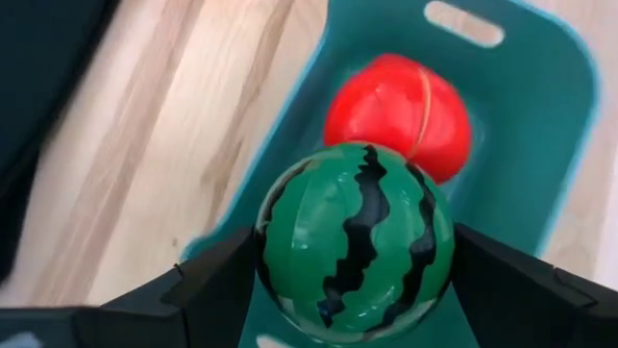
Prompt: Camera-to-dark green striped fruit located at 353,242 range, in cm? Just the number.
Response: 7.7

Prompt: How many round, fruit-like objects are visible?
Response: Two objects

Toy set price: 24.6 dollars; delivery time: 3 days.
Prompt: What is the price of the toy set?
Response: The toy set costs 24.6 dollars.

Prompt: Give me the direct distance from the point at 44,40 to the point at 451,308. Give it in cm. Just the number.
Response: 22.9

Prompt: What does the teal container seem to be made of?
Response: It seems to be made of plastic.

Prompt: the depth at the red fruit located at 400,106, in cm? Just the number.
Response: 11.9

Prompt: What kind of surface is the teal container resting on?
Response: It is resting on a light surface with a wood-grain look.

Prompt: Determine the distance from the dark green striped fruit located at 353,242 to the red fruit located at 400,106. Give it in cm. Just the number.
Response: 6.2

